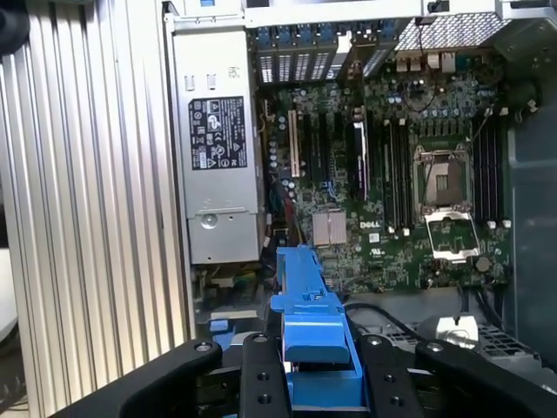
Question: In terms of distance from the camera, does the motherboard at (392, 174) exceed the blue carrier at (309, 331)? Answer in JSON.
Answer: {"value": true}

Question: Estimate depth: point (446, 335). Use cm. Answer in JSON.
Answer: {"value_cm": 39.4}

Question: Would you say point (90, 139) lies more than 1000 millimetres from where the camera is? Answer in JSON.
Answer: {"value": false}

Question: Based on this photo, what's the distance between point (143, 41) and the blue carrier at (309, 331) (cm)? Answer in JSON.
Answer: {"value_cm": 50.2}

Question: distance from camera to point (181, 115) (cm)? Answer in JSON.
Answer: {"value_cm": 31.6}

